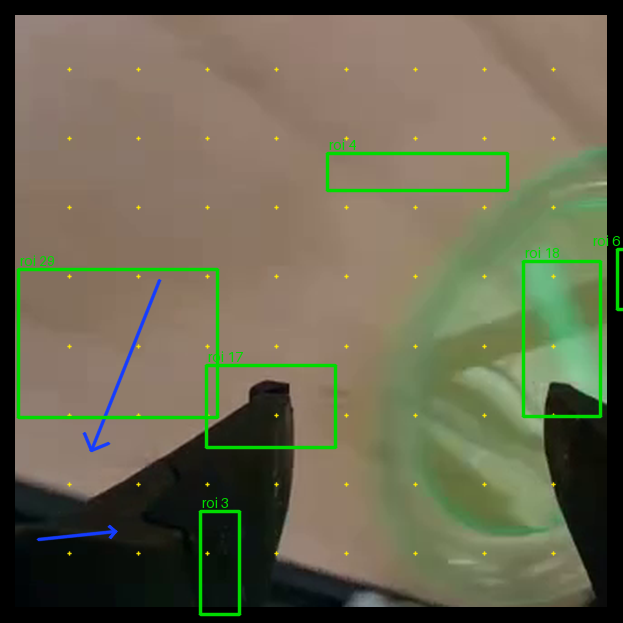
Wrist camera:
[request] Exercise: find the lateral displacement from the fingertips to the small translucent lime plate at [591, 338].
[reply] Right 5.8 cm
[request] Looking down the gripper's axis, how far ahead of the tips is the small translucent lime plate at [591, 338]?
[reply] 7.3 cm
